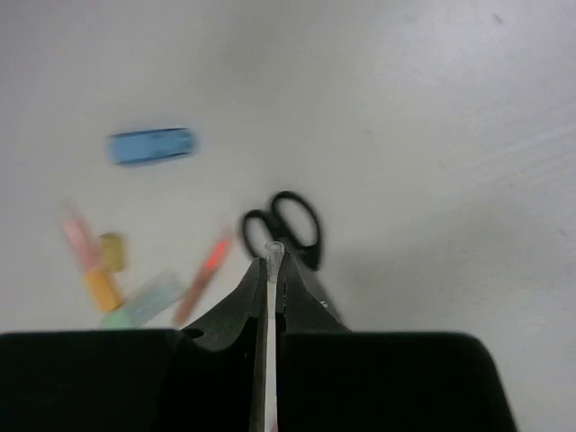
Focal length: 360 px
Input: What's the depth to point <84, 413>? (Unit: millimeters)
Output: 30 millimeters
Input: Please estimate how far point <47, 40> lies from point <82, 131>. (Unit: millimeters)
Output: 88 millimeters
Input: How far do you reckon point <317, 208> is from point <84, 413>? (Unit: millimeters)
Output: 225 millimeters
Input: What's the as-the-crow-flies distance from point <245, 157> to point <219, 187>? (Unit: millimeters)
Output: 34 millimeters
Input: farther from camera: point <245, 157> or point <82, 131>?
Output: point <82, 131>
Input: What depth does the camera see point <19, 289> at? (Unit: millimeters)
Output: 436 millimeters
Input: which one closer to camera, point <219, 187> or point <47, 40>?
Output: point <219, 187>
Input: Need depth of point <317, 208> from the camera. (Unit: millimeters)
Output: 251 millimeters
